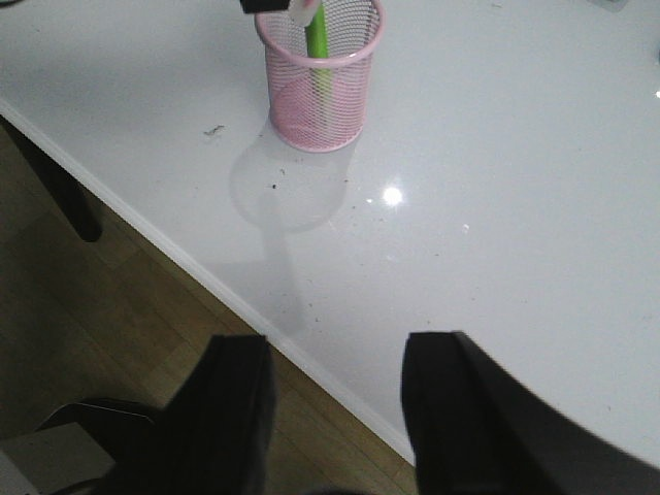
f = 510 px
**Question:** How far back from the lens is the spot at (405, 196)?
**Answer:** 15.7 in.

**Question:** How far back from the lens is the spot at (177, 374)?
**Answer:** 42.1 in.

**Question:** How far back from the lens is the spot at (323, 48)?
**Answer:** 14.9 in.

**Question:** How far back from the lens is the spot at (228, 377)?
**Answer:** 3.8 in.

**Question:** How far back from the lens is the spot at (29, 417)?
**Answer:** 40.2 in.

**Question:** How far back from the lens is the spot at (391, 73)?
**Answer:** 18.1 in.

